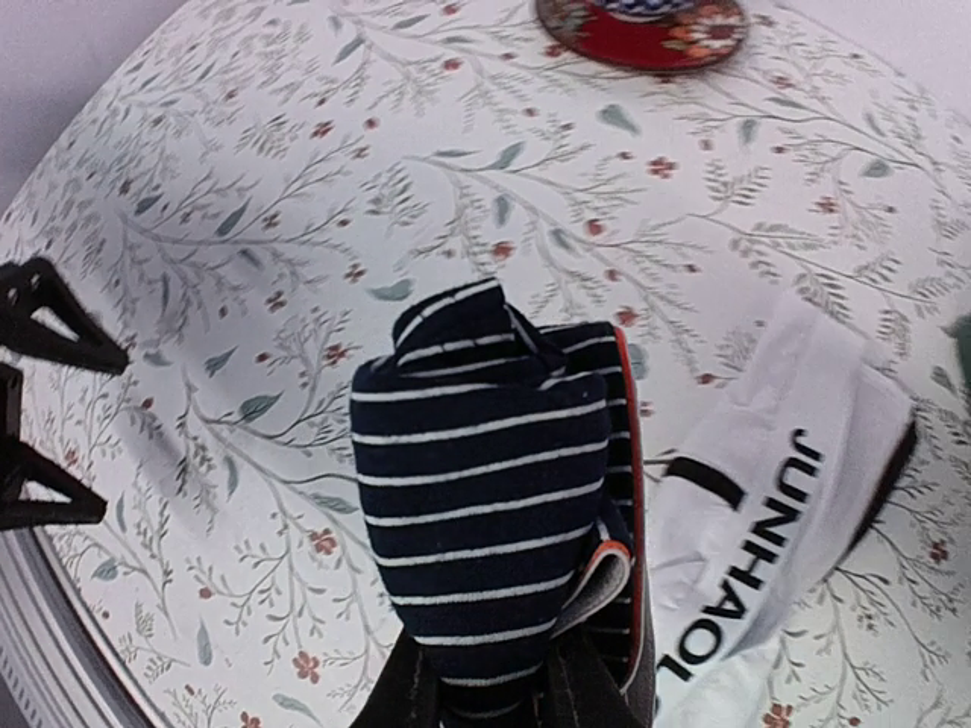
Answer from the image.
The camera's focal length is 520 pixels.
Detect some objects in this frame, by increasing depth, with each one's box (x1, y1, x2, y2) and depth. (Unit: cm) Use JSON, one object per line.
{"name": "white cloth", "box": [646, 294, 912, 728], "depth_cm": 19.7}
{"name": "red plate", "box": [537, 0, 748, 73], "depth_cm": 29.8}

